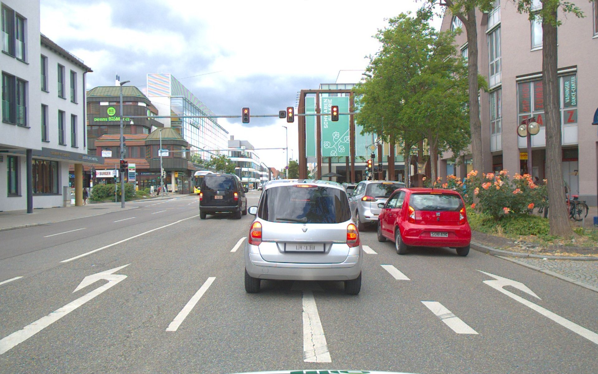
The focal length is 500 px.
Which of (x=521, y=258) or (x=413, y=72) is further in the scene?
(x=413, y=72)

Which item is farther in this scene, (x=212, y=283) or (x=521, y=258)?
(x=521, y=258)

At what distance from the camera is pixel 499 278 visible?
28.0 feet

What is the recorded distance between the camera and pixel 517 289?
7573 mm

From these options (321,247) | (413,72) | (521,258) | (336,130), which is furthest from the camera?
(336,130)

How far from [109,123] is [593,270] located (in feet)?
254

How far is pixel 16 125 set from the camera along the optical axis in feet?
82.8

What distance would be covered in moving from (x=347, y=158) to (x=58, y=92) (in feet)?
140

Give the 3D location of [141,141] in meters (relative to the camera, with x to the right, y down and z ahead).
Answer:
(-23.33, -5.80, 72.47)

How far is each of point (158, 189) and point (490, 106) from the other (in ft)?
155

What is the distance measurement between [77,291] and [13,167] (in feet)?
89.4

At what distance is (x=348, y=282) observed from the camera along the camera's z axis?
7.69m

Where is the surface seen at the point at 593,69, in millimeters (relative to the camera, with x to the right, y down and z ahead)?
(15228, -5746, 26433)

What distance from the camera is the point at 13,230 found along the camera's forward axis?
18586mm

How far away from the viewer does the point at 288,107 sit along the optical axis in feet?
114

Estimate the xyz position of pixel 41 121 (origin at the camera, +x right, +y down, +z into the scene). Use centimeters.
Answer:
(-1454, -329, 2786)

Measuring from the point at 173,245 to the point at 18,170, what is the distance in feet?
77.0

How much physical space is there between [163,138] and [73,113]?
34.0 metres

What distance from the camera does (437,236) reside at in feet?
36.4

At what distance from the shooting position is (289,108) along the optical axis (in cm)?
3452

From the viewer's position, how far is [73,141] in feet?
126

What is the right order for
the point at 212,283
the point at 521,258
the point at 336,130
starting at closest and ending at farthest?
the point at 212,283
the point at 521,258
the point at 336,130

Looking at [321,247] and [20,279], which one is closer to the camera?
[321,247]
